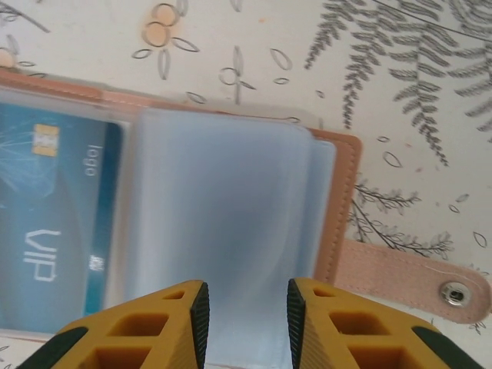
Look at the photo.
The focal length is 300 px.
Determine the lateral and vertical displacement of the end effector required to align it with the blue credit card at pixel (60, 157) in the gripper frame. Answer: Left: 7.0 centimetres, then up: 3.1 centimetres.
